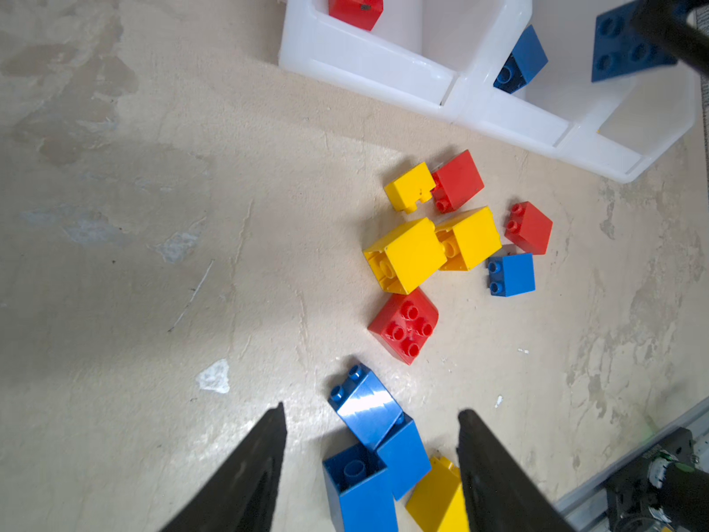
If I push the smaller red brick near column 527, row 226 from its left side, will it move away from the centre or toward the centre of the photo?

away from the centre

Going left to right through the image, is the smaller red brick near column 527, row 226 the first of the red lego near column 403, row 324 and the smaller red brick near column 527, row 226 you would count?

no

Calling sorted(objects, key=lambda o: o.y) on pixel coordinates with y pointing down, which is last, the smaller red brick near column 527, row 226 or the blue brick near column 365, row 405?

the blue brick

